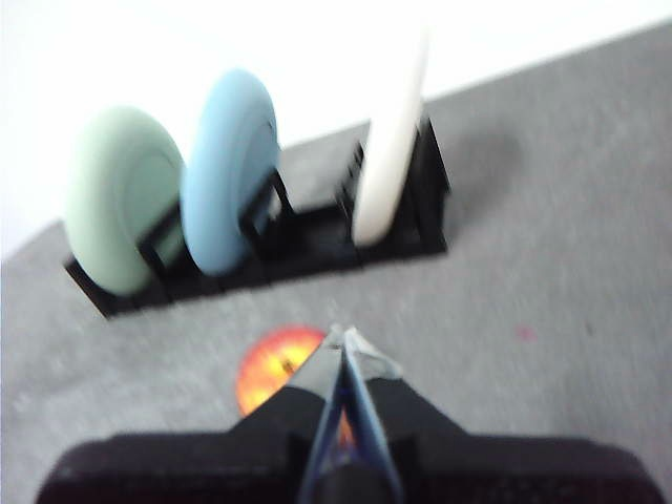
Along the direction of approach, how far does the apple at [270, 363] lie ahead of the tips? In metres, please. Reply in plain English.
Depth-wise, along the approach, the apple at [270, 363] lies in front of the fingers by 0.120 m.
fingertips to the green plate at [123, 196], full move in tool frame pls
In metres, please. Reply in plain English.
In the end effector's own frame, reaching the green plate at [123, 196] takes a move of 0.210 m left, 0.044 m down and 0.328 m forward.
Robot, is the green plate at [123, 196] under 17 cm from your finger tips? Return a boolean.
false
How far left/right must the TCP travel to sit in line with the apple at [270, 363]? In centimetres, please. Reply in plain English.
Lining my fingers up with the apple at [270, 363] takes a sideways move of 4.3 cm left.
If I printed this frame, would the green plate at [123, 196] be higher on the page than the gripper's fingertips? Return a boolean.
True.
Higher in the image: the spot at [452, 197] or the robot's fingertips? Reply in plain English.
The spot at [452, 197] is higher in the image.
